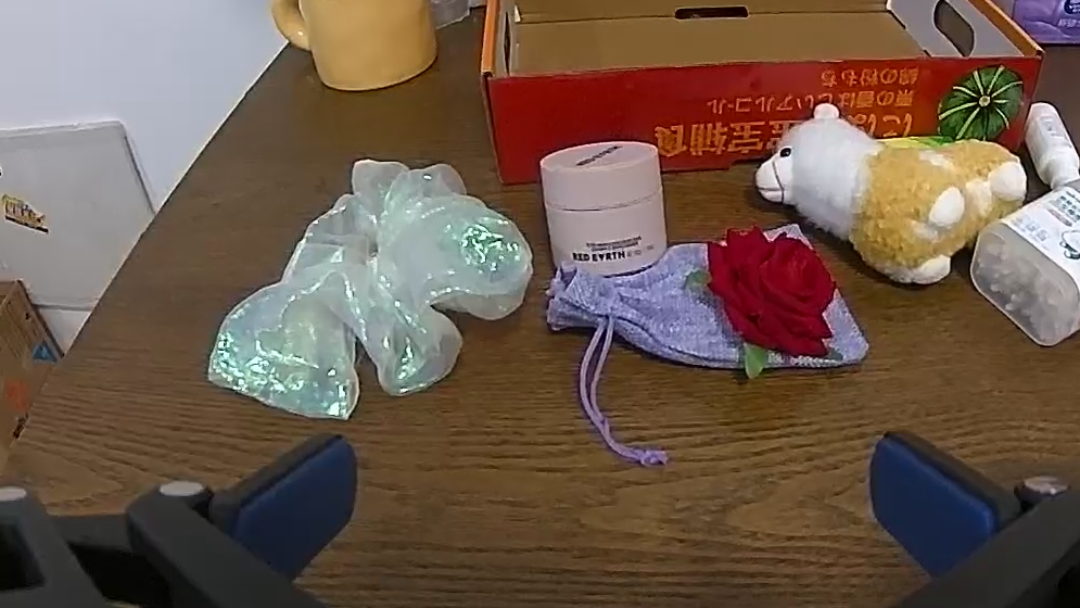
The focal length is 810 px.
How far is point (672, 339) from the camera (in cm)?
34.2
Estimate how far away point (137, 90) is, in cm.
86.8
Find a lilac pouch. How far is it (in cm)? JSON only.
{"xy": [650, 306], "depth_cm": 34.9}
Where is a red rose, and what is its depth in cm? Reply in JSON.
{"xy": [771, 287], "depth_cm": 32.5}
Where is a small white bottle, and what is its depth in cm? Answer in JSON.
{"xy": [1054, 154], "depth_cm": 43.6}
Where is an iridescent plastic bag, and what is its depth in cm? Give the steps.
Location: (408, 248)
Edge pixels: (288, 410), (469, 196)
Apparent size = √((469 − 288)² + (410 − 196)²) = 280 px
Physical size ≈ 12.5 cm
Depth = focal length × physical size / apparent size = 810 × 12.5 / 280 = 36.2 cm
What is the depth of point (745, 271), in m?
0.332
